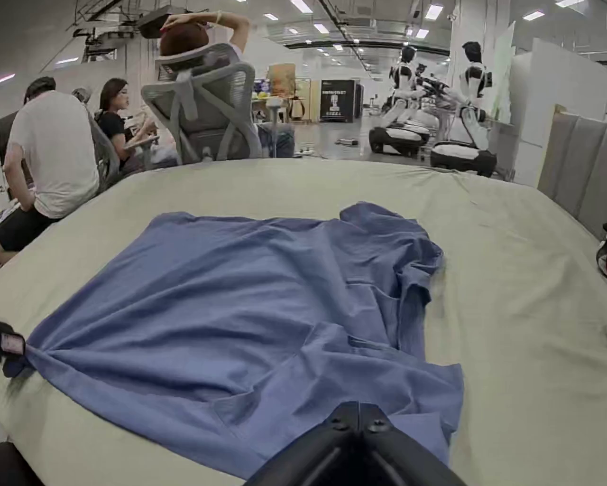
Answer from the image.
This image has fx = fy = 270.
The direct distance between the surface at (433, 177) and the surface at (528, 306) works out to 65cm.
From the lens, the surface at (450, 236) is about 46cm away.
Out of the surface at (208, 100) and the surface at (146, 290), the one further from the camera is the surface at (208, 100).
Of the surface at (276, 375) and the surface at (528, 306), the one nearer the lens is the surface at (276, 375).
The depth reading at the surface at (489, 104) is 233cm.
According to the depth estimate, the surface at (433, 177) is 83cm from the camera.
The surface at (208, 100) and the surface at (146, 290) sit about 93cm from each other.
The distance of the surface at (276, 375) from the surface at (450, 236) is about 41cm.
